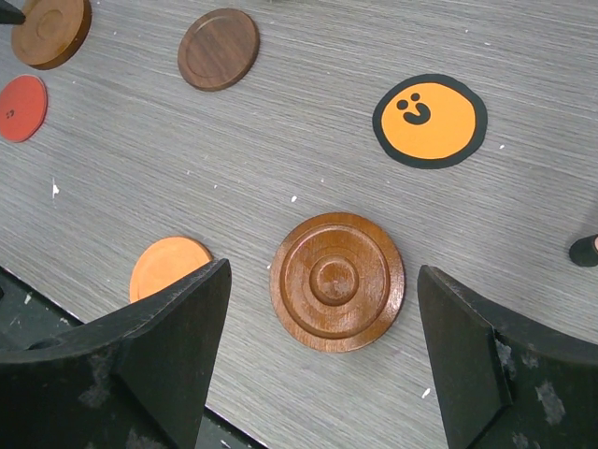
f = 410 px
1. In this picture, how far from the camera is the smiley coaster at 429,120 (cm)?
About 32.2 cm.
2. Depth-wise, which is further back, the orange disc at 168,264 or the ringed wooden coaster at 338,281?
The orange disc.
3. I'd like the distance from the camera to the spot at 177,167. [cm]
About 40.3 cm.
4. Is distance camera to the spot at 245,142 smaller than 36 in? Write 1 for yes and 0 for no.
1
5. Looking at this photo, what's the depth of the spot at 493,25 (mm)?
About 322 mm.
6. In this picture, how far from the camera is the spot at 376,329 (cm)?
About 29.7 cm.
